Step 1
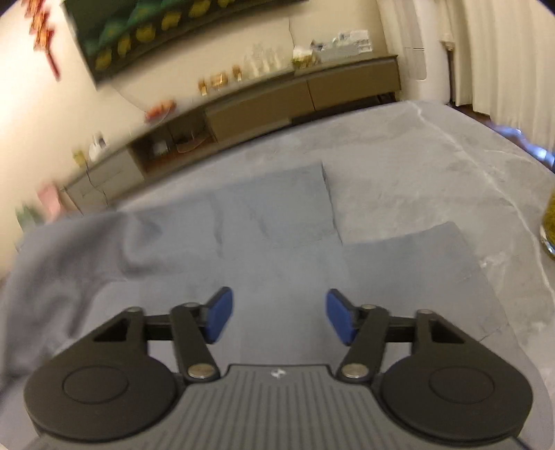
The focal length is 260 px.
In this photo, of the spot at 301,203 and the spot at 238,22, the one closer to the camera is the spot at 301,203.
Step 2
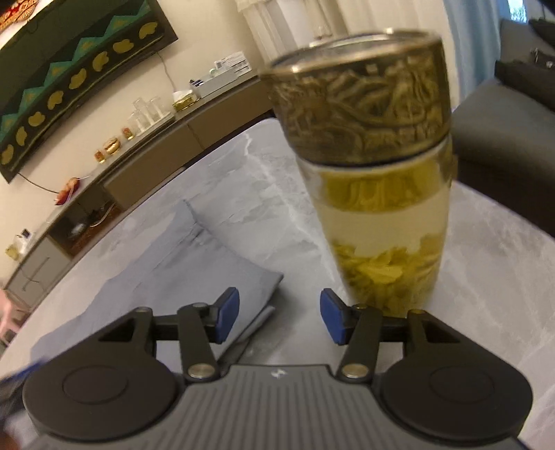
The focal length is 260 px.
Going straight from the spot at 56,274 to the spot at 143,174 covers 903 mm.
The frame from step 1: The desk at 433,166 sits 293 mm from the camera.
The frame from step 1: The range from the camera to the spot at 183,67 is 1351 mm.
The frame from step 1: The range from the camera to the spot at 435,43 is 1032 mm.
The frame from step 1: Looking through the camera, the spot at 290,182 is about 334 mm away.
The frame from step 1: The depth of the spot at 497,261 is 178 mm.
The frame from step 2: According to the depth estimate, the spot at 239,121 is 1404 mm from the camera.
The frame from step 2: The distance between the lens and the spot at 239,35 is 1419 mm.
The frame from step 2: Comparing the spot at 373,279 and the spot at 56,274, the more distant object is the spot at 56,274.
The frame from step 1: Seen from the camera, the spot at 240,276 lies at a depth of 253 mm.
